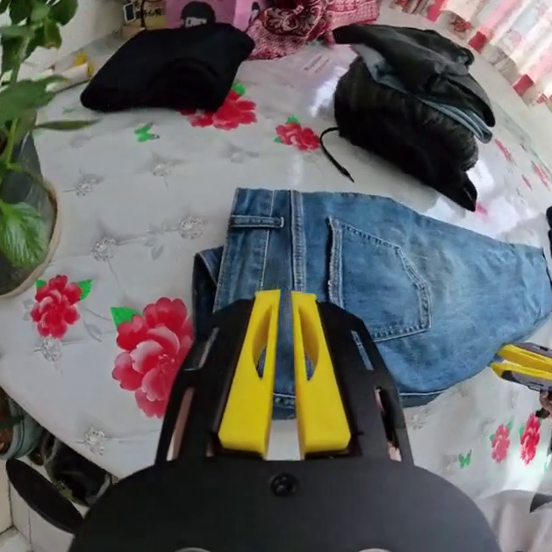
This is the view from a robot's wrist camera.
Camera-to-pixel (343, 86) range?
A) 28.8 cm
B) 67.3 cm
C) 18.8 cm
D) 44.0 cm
D) 44.0 cm
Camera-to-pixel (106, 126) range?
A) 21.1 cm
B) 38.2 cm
B) 38.2 cm
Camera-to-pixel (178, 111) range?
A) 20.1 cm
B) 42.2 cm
B) 42.2 cm
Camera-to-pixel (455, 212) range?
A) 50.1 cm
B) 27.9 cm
A) 50.1 cm
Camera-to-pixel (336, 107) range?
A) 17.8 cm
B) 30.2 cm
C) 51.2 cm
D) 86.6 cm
C) 51.2 cm
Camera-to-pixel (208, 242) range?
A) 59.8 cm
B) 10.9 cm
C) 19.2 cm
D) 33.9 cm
D) 33.9 cm
